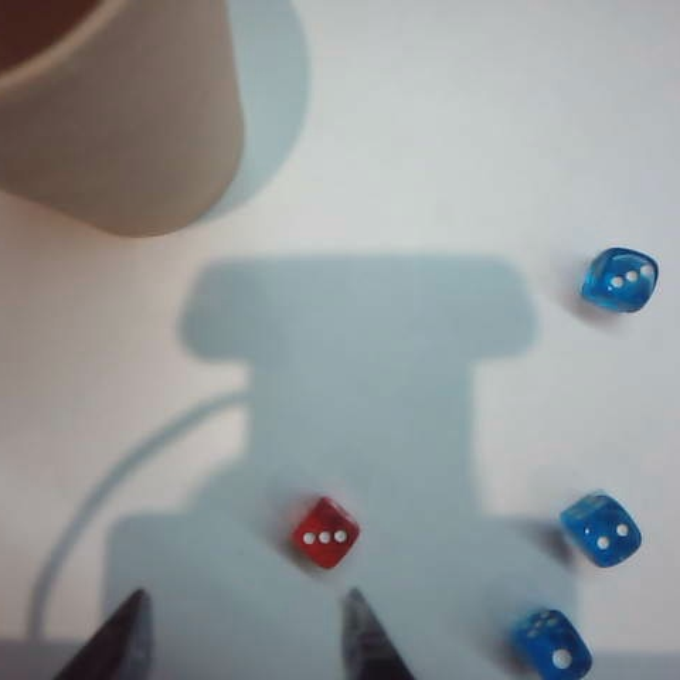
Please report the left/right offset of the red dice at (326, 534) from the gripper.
Right by 12 mm
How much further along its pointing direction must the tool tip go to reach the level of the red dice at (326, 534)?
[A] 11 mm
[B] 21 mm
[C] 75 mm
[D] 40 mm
D
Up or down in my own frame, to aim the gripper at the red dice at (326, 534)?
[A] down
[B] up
A
